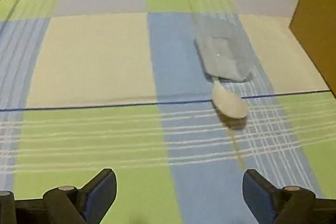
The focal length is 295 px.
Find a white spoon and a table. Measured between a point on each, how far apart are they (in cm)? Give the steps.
White spoon: pixel (230, 103), depth ≈ 32.4 cm
Table: pixel (92, 61), depth ≈ 34.2 cm
Gap in the image plane ≈ 16.9 cm
Depth gap = 34.2 − 32.4 = 1.8 cm
Total distance = √(gap in the image plane² + depth gap²) = √(16.9² + 1.8²) = 17.0 cm
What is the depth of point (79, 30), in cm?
37.7
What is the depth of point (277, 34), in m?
0.436
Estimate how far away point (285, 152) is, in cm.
29.4
